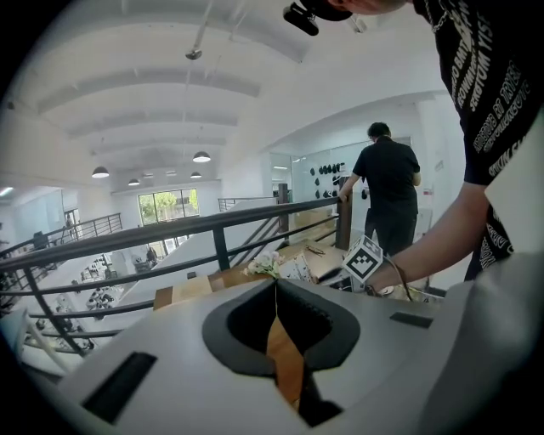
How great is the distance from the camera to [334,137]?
2534mm

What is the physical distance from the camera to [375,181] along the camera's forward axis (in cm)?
87.8

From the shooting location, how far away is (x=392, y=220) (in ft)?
2.655

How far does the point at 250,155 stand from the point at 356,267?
3892 mm

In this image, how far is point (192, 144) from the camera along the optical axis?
4132 mm

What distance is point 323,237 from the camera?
1284mm

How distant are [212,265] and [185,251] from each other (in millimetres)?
486

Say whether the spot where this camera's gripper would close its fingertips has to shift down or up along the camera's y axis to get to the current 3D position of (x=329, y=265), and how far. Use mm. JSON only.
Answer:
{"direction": "down", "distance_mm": 195}

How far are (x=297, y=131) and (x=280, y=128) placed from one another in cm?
44.3

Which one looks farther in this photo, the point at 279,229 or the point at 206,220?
the point at 279,229

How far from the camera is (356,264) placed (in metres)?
0.234

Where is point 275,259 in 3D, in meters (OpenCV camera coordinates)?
(0.014, 0.228, 0.657)

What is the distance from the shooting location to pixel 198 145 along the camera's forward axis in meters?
4.330

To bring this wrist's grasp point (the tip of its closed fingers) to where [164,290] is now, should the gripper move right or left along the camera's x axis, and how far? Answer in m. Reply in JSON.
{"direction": "left", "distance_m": 0.495}

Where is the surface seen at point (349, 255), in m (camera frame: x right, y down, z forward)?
(0.166, 0.084, 0.249)

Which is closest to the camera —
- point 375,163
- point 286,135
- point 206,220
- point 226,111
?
point 206,220

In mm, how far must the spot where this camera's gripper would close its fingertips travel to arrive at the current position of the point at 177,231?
620

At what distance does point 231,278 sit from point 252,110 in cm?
394.7

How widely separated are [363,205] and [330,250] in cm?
304.3

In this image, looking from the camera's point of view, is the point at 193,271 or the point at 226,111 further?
the point at 226,111

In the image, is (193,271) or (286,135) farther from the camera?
(286,135)

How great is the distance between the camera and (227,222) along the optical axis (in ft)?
2.210

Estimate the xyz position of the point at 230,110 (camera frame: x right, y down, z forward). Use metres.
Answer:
(-1.236, -3.116, 3.012)

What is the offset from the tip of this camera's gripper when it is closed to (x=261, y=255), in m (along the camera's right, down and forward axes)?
(-0.066, 0.138, 0.504)

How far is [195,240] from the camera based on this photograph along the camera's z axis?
181.0cm

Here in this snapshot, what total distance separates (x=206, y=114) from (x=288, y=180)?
337.9cm

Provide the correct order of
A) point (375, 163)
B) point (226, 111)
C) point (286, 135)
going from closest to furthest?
point (375, 163) < point (286, 135) < point (226, 111)
